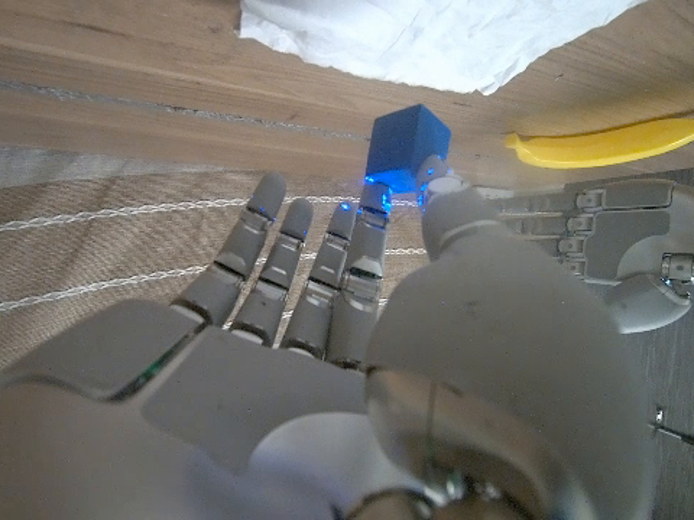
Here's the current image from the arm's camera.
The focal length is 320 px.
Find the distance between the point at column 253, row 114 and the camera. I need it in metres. Roughly 0.325 m from the viewpoint.
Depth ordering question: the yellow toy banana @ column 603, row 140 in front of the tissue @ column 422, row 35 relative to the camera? No
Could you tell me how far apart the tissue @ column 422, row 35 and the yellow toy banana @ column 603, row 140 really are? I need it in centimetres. Somewhere around 31.2 cm.
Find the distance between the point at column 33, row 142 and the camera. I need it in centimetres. Its depth is about 41.0 cm.
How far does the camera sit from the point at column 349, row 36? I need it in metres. 0.188 m or so.
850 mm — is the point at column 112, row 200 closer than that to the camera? Yes
